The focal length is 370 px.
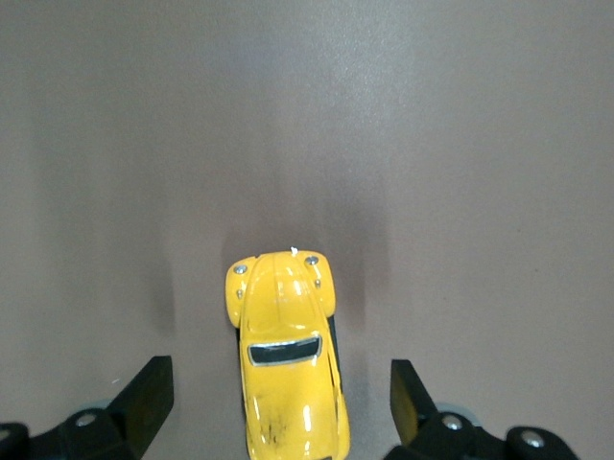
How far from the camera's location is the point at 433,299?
179 millimetres

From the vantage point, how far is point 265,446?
14.1 cm

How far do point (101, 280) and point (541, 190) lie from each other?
0.703ft

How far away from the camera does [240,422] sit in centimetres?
17.6

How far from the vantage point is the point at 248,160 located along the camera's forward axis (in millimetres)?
172

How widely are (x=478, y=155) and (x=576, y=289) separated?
8.3 cm

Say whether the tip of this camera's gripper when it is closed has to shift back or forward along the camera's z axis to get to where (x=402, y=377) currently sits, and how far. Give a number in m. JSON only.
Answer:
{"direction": "back", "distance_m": 0.031}

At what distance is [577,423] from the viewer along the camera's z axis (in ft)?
0.606

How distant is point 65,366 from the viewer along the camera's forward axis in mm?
171

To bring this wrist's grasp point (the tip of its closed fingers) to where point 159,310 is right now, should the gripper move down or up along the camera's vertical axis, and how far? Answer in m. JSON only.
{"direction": "up", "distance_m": 0.023}

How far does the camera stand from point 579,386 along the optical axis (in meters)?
0.184

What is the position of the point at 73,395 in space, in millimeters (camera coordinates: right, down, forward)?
(-110, 76, 171)

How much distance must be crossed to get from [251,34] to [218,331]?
0.139 m

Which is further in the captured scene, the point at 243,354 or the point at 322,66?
the point at 322,66

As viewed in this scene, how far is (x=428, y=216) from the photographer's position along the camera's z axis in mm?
178

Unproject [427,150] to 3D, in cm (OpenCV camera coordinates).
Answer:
(5.6, -3.8, 17.7)

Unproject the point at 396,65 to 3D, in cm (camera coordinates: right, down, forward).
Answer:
(4.1, -7.8, 17.4)

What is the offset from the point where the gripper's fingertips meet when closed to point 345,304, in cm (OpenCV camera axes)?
(2.8, -2.5, 1.4)

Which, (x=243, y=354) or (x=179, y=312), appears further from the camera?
(x=179, y=312)

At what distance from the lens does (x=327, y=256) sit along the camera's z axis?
0.176 meters

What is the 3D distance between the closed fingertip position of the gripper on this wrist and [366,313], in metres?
0.045

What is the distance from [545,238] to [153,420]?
190 mm

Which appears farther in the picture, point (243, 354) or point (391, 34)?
point (391, 34)

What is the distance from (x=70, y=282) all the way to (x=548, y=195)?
231 mm

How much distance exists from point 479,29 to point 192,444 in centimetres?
24.1
